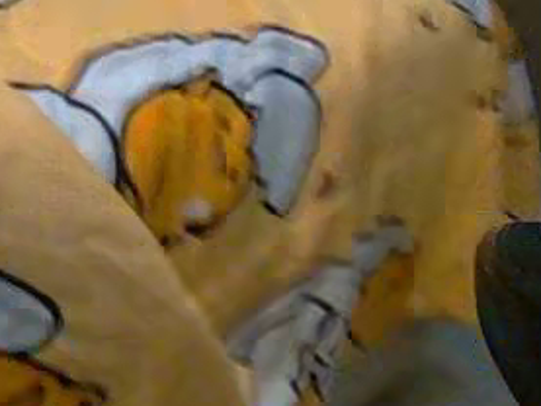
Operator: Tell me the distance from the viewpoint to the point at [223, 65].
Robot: 63.4 centimetres
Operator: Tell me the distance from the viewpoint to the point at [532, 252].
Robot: 9.6 centimetres
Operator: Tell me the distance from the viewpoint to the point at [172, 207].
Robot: 58.3 centimetres
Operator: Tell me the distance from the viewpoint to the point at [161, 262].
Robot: 53.8 centimetres
